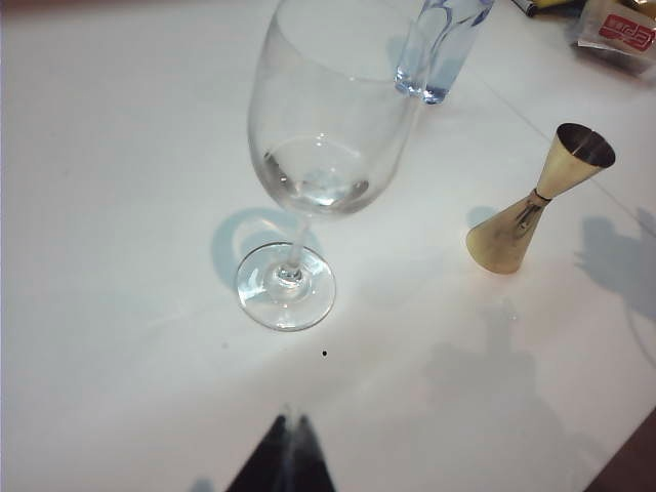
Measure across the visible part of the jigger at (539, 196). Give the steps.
True span ~ 13.2 cm
Edge pixels: (479, 264), (596, 133)
Span in pixels = sqrt((596 - 479)**2 + (264 - 133)**2) = 176 px
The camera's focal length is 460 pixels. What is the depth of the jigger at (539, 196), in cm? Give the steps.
Distance = focal length * true span / span in pixels = 460 * 13.2 / 176 = 34.5 cm
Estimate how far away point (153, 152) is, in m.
0.387
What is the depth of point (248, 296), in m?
0.328
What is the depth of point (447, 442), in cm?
30.5
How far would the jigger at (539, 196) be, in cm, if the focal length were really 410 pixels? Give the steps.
Distance = focal length * true span / span in pixels = 410 * 13.2 / 176 = 30.8 cm
